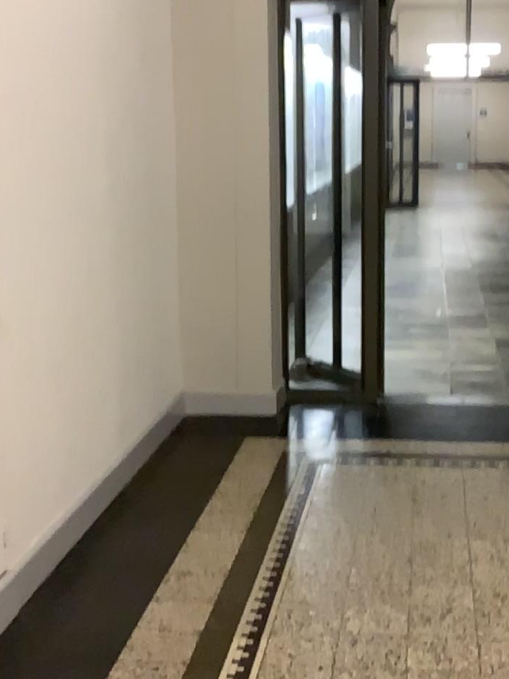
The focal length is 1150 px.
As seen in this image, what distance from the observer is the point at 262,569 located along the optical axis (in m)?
3.75

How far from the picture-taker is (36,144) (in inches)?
146

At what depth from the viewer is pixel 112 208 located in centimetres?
467

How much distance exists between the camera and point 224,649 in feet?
10.6

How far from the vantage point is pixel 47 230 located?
382cm

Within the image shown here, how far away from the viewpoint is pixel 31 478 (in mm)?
3745

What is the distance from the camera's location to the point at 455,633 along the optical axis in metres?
3.26

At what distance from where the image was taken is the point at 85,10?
14.0 feet

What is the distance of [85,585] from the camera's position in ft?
12.2
